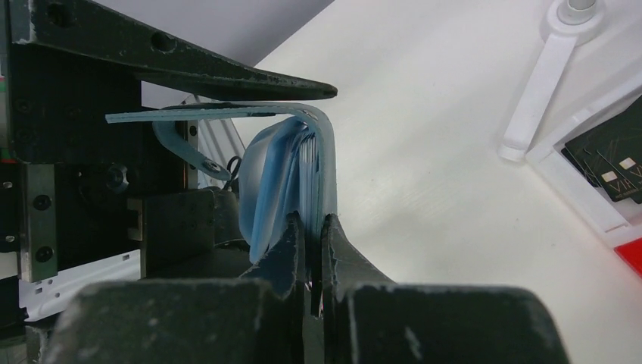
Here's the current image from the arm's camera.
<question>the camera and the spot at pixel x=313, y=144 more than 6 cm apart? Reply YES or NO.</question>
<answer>YES</answer>
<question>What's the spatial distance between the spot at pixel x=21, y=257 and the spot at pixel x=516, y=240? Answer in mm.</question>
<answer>424 mm</answer>
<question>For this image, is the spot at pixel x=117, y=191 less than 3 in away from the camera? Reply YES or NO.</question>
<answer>NO</answer>
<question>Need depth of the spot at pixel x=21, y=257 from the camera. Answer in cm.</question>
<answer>13 cm</answer>
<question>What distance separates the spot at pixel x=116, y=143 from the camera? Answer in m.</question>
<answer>0.14 m</answer>
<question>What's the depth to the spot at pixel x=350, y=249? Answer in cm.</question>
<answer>10 cm</answer>
